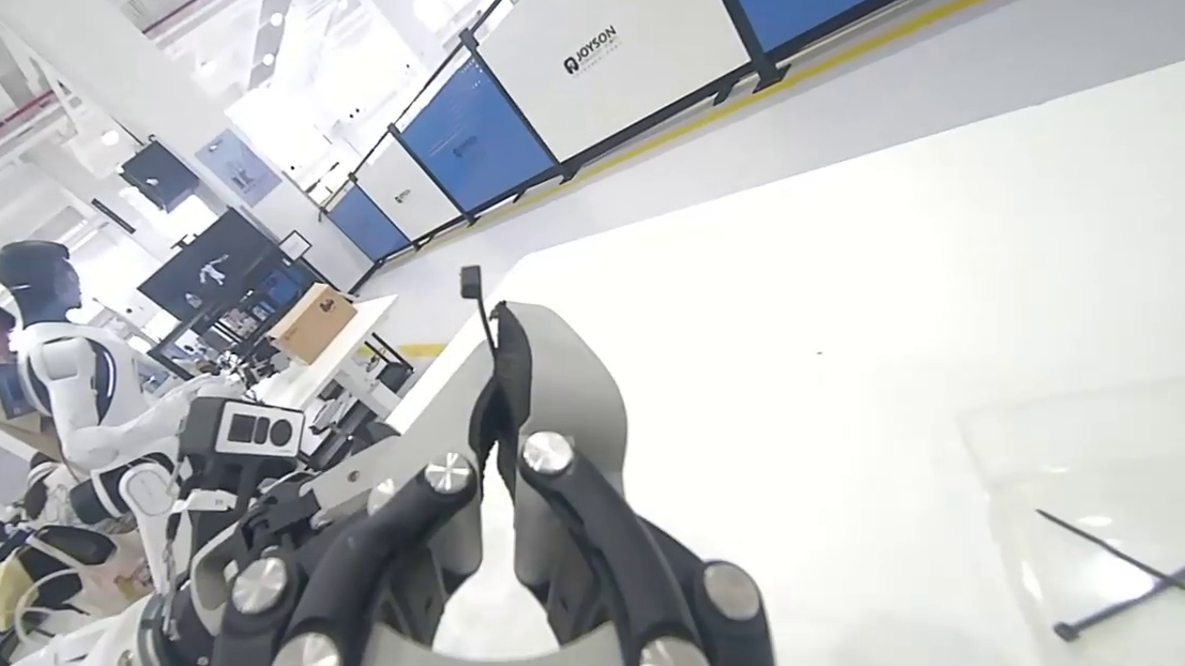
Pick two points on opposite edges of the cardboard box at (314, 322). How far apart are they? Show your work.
Real span: about 27.7 cm
Opposite edges: (285, 351), (343, 294)
Span in pixels = sqrt((343 - 285)^2 + (351 - 294)^2) = 81 px
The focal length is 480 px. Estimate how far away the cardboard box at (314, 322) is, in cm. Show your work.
Depth = focal length * real span / span in pixels = 480 * 27.7 / 81 = 164.1 cm
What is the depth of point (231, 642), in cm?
6.3
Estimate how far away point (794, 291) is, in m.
0.356
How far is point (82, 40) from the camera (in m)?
2.834
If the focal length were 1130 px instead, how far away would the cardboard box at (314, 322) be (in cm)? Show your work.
Depth = focal length * real span / span in pixels = 1130 * 27.7 / 81 = 386.4 cm
